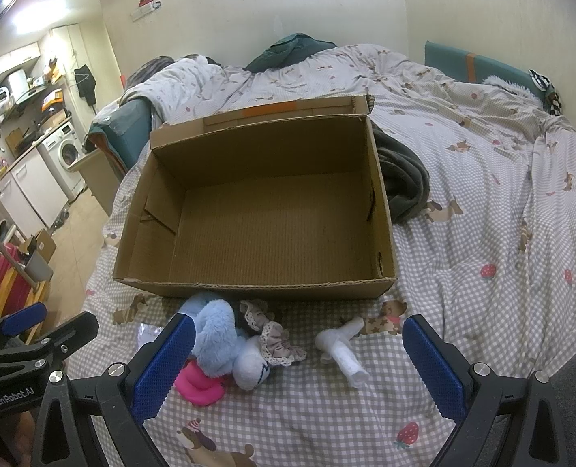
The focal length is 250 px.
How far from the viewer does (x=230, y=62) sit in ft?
4.422

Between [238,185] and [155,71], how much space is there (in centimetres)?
102.8

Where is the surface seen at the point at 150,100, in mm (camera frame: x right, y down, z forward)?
(-469, -455, 668)

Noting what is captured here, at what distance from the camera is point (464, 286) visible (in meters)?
0.218

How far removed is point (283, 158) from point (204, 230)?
14.9 centimetres

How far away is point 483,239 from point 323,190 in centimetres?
23.1

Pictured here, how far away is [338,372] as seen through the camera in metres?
0.185

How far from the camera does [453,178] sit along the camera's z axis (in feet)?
1.119

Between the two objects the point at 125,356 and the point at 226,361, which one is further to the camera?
the point at 125,356

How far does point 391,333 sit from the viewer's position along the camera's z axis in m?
0.204

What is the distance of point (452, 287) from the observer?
230 mm

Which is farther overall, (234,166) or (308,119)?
(234,166)

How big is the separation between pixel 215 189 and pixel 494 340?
0.408 meters

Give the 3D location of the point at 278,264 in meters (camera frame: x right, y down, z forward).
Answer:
(-0.012, 0.037, 0.297)

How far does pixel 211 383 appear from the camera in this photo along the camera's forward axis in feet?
0.583

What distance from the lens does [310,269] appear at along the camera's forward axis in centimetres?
28.6

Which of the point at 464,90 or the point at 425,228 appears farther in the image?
the point at 464,90

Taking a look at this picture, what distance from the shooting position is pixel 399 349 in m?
0.189

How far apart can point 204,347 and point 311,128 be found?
0.244 m

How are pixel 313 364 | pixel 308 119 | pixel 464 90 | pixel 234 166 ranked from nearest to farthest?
1. pixel 313 364
2. pixel 308 119
3. pixel 234 166
4. pixel 464 90

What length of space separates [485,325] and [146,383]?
0.868 ft

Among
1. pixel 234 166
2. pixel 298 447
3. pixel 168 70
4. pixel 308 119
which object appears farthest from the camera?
pixel 168 70

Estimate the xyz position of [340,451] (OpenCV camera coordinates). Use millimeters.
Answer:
(39, 170, 136)
